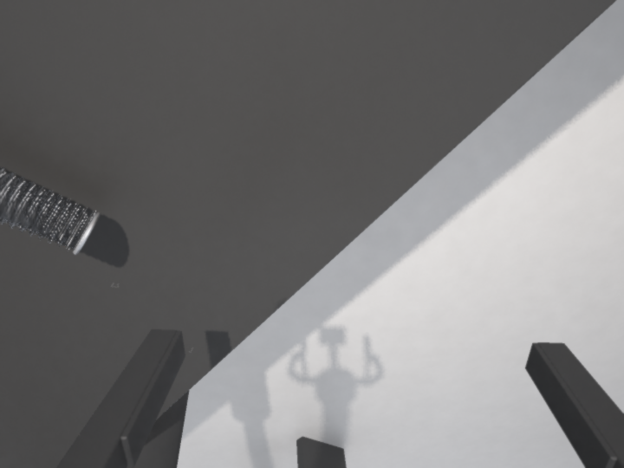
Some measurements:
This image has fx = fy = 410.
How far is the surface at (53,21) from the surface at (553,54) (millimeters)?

The distance of the surface at (53,21) from the surface at (553,54) is about 140 mm.

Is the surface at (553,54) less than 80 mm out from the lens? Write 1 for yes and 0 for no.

0

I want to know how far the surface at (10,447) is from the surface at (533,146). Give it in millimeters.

Straight-line distance, the surface at (10,447) to the surface at (533,146): 1132 mm.

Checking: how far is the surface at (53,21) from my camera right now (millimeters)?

The depth of the surface at (53,21) is 107 mm.

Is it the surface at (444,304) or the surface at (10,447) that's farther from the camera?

As for the surface at (444,304) and the surface at (10,447), the farther away is the surface at (444,304).

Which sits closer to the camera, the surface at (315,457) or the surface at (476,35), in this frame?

Checking the surface at (315,457) against the surface at (476,35), the one with less depth is the surface at (476,35).

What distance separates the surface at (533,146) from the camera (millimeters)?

The camera is separated from the surface at (533,146) by 1032 mm.

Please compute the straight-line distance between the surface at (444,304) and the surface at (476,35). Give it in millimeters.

The distance of the surface at (444,304) from the surface at (476,35) is about 1373 mm.

